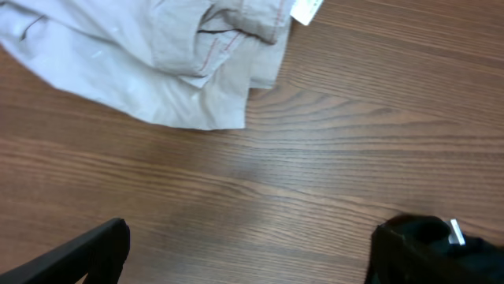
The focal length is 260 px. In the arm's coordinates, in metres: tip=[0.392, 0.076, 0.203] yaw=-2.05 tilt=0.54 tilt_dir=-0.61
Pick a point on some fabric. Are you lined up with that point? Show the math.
Fabric: pixel (163, 58)
Where the gripper would land: (238, 183)
Error right in the image ≈ -0.066 m
Error up in the image ≈ 0.112 m
Image right, in the arm's axes = (cos(yaw), sin(yaw)) = (cos(-2.05), sin(-2.05)) = (-0.461, -0.887)
Image up, in the arm's axes = (-sin(yaw), cos(yaw)) = (0.887, -0.461)
Move = error right · image right + error up · image up = -0.066 · (-0.461, -0.887) + 0.112 · (0.887, -0.461) = (0.130, 0.007) m
New position = tip + move = (0.392, 0.076) + (0.130, 0.007) = (0.522, 0.083) m
Distance to move = √(0.130² + 0.007²) = 0.130 m
Lined up (within 0.02 m)? 0.130 ≥ 0.02, so no
